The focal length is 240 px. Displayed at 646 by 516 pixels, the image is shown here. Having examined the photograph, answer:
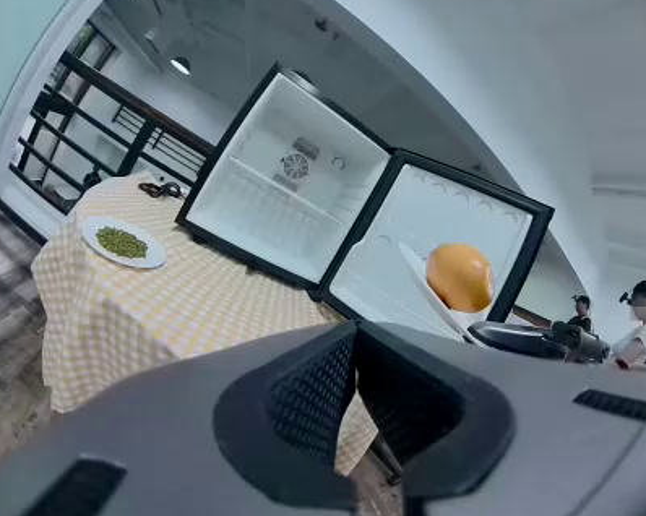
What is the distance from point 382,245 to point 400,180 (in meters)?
0.18

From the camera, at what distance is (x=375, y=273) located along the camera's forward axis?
2.000 feet

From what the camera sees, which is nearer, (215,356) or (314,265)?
(215,356)

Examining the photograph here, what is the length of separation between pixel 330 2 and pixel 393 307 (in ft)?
5.83

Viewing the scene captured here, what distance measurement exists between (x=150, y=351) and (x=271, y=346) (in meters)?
0.28

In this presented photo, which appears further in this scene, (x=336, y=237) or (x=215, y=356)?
(x=336, y=237)

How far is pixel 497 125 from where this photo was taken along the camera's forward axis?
1600 mm

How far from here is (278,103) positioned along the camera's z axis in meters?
0.64

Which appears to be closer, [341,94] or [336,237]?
[336,237]

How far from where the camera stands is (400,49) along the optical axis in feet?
3.92

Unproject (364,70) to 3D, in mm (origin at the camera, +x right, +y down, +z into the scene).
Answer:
(548, -2641, 2777)

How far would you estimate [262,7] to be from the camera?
7.761 feet

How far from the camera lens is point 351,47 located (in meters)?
2.54

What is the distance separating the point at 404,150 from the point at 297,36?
3741 mm

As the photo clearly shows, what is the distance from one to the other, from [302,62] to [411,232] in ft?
12.61

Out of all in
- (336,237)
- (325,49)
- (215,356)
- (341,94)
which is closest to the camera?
(215,356)

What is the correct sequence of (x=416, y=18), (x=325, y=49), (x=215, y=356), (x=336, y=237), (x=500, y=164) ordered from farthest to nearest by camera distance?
(x=325, y=49) → (x=500, y=164) → (x=416, y=18) → (x=336, y=237) → (x=215, y=356)

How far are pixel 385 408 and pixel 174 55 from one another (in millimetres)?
5402

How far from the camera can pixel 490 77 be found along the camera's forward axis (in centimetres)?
143.2

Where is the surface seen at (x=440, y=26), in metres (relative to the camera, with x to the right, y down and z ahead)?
(0.883, -1.733, 1.198)

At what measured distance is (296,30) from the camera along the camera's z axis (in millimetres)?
2582

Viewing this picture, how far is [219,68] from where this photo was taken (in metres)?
3.38

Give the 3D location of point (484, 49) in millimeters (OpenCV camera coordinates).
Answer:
(1378, -1727, 1322)
